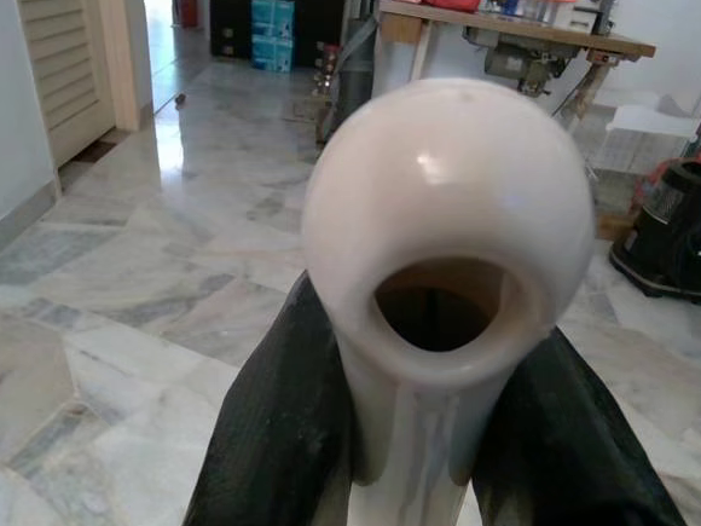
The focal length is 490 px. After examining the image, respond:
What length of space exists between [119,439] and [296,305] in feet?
3.286

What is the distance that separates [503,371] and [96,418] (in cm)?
106.1

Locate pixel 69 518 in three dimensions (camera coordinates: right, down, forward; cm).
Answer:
(-45.3, 41.2, 81.0)

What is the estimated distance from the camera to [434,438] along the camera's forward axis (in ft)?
0.212

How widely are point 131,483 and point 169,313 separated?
1.420 feet

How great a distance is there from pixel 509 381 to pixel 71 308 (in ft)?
4.252

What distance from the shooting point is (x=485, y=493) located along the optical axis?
0.074m

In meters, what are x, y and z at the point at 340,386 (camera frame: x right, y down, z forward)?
(-0.001, 0.016, 0.064)

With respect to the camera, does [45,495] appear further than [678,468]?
No

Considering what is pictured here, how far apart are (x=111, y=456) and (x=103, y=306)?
1.369ft

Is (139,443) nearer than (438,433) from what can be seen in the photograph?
No

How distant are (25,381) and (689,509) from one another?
134.9 centimetres

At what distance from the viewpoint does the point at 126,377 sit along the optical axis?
1.035 meters

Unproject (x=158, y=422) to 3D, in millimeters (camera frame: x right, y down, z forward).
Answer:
(-369, 308, 963)

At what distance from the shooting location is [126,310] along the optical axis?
47.14 inches

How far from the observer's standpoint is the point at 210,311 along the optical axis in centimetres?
123.6

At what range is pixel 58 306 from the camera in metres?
1.171

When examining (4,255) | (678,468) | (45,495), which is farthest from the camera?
(4,255)

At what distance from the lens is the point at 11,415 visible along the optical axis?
3.063ft

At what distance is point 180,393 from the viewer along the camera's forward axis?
1.023 m

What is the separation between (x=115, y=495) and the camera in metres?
0.845

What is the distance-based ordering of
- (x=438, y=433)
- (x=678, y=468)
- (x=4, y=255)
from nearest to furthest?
(x=438, y=433) < (x=678, y=468) < (x=4, y=255)
